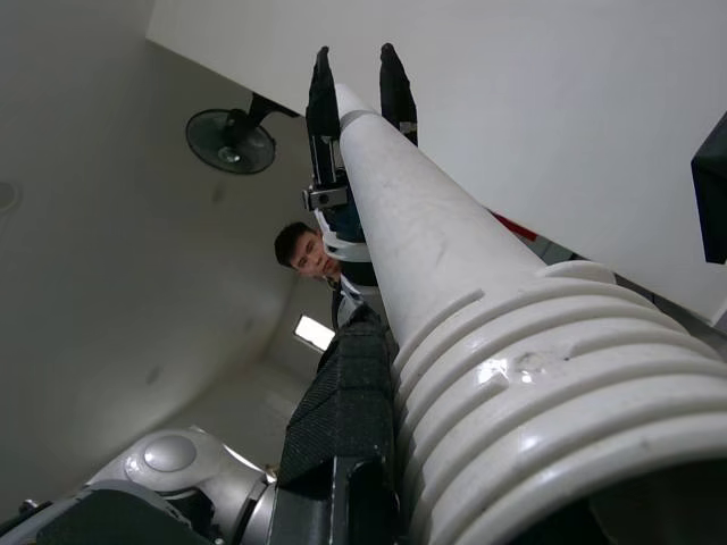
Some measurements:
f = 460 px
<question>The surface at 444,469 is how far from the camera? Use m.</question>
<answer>0.065 metres</answer>
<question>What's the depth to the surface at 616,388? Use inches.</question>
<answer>2.5 inches</answer>
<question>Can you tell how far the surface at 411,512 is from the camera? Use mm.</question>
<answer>67 millimetres</answer>
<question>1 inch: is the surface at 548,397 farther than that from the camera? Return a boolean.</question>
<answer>true</answer>
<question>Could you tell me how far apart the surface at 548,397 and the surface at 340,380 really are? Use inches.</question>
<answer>1.2 inches</answer>
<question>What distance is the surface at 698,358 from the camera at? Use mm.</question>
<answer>68 millimetres</answer>
